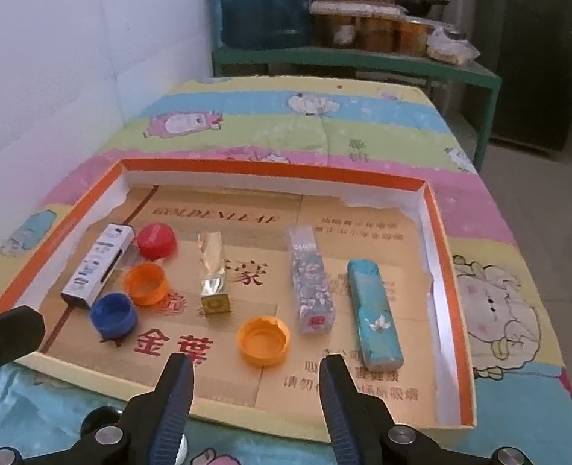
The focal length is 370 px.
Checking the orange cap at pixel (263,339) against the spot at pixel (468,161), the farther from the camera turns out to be the spot at pixel (468,161).
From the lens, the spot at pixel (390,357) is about 19.8 cm away.
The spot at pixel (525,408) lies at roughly 17.7 cm from the camera.
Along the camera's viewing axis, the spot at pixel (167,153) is 43.0 cm out.
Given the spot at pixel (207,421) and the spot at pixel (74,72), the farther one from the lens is the spot at pixel (74,72).
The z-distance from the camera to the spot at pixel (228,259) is 27.0 cm.
